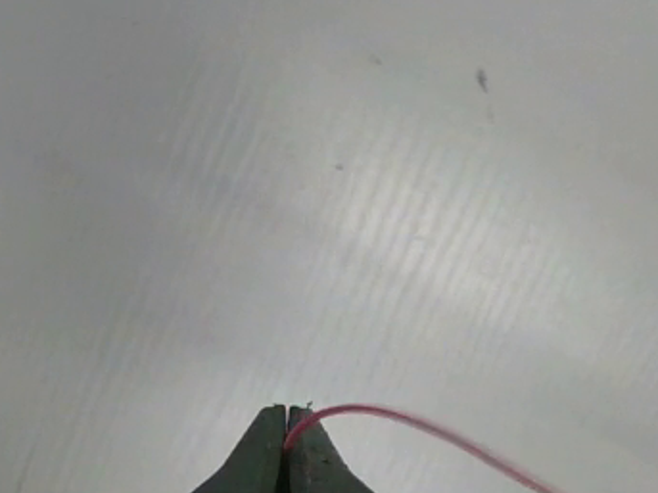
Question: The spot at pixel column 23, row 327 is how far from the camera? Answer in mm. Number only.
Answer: 238

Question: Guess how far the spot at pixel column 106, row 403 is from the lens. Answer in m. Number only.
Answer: 0.25

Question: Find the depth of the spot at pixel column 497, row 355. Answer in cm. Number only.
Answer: 26

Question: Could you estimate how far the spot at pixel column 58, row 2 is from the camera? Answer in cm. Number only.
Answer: 22

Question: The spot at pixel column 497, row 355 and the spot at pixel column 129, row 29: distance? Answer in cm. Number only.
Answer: 16

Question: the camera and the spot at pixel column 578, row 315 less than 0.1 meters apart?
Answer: no

